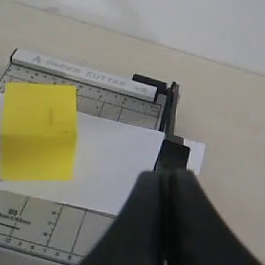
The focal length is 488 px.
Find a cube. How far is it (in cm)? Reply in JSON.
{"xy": [39, 130], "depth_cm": 39.8}
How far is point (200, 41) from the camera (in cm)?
67.5
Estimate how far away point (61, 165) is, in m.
0.424
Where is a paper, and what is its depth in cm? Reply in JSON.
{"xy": [116, 160], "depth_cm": 46.6}
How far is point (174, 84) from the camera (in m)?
0.565
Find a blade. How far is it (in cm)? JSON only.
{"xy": [171, 117], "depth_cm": 51.0}
